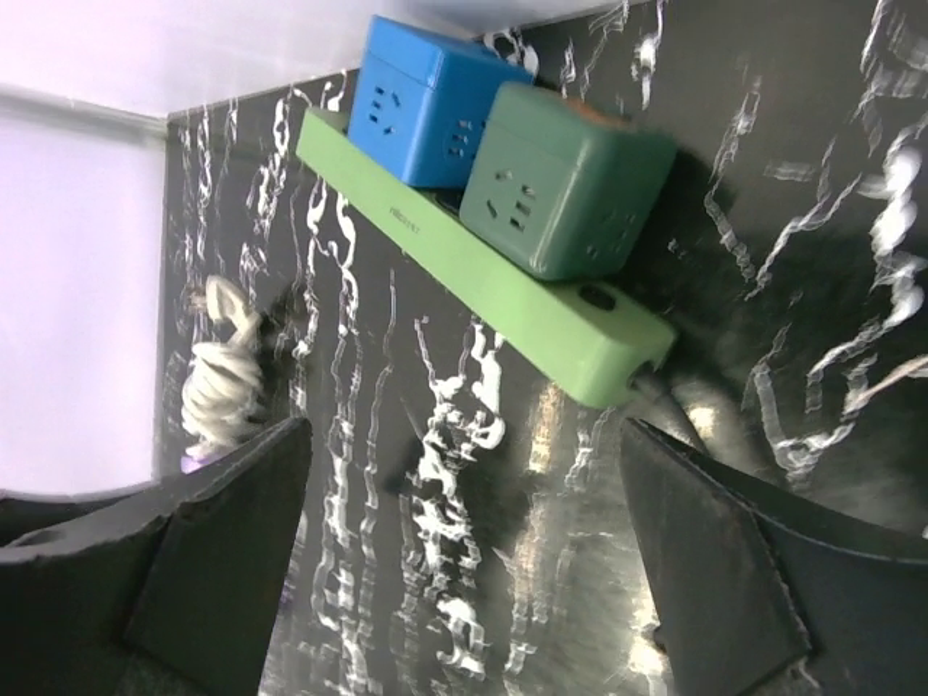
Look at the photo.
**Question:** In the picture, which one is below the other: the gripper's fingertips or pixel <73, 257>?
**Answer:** In the picture, the gripper's fingertips are below pixel <73, 257>.

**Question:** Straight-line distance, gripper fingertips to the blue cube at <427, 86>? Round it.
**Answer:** The gap is 16 cm.

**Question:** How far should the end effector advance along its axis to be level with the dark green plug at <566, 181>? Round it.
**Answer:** It's 9 cm.

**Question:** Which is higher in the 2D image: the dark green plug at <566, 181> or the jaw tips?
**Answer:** In the 2D image, the dark green plug at <566, 181> appears higher than the jaw tips.

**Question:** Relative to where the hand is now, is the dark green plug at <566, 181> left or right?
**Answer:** Right, that's it.

